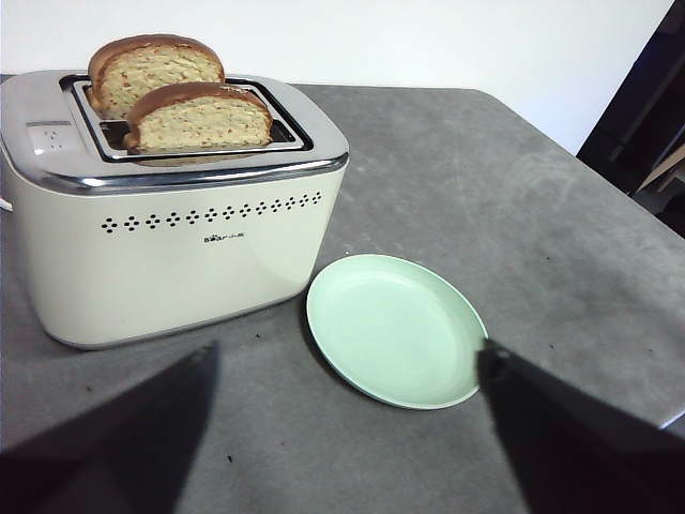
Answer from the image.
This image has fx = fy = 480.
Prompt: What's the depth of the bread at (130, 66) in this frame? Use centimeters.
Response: 36.5

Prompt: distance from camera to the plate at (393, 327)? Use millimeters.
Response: 520

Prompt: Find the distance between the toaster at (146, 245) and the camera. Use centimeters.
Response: 34.8

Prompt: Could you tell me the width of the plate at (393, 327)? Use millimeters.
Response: 193

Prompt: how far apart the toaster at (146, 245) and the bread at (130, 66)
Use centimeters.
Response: 13.6

